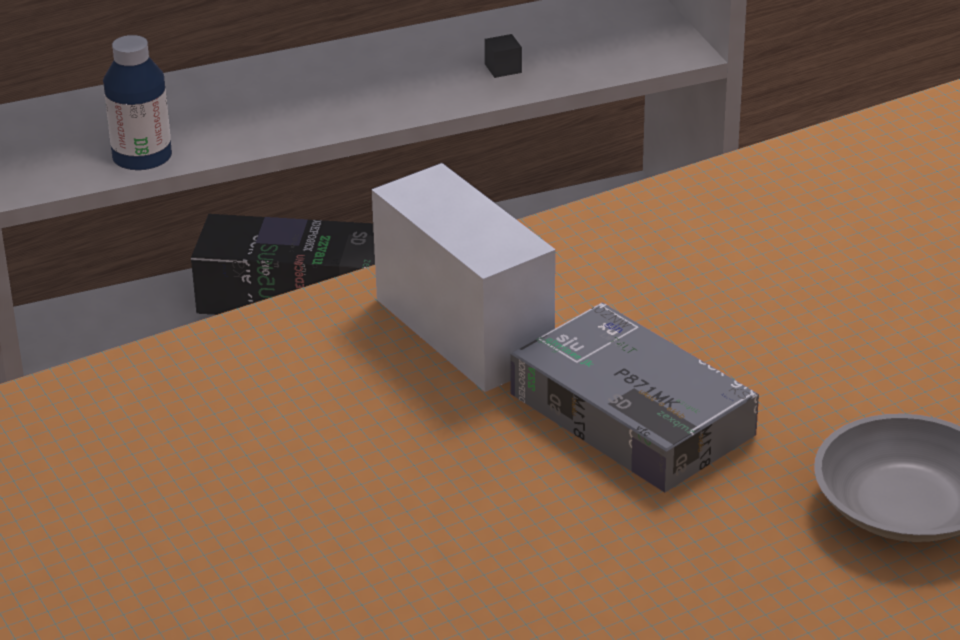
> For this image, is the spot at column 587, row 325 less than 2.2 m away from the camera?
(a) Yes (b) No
(a)
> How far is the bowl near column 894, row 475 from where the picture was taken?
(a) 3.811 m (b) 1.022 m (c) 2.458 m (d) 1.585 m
(b)
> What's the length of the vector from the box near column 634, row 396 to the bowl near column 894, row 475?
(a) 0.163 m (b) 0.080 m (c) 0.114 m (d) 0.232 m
(c)
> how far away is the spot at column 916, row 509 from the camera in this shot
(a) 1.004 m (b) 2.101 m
(a)
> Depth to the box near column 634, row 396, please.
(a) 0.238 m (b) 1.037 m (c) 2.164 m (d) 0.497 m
(b)
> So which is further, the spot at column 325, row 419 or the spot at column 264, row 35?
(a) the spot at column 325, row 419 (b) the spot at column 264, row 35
(b)
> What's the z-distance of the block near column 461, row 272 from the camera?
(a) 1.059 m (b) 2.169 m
(a)
